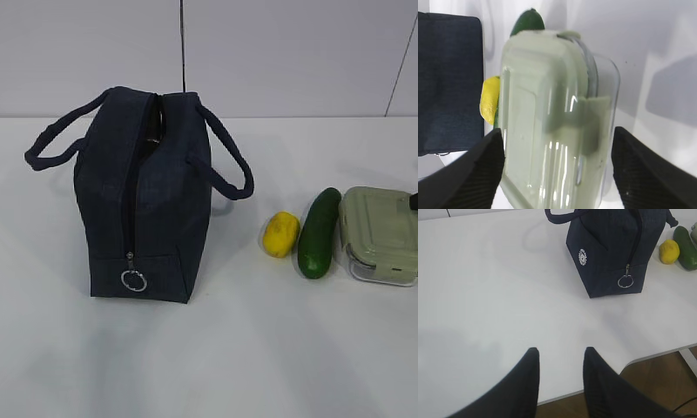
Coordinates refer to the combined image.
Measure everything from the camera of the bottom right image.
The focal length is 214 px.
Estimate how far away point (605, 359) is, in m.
0.348
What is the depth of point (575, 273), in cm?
46.1
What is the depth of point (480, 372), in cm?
32.7
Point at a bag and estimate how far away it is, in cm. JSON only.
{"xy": [610, 248], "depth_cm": 34.5}
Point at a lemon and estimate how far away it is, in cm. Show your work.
Position in the image: (670, 251)
Edge pixels: (669, 239), (669, 264)
Apparent size = 264 - 239 = 25 px
Real size ~ 5.4 cm
Depth = focal length * real size / apparent size = 214 * 5.4 / 25 = 46.2 cm
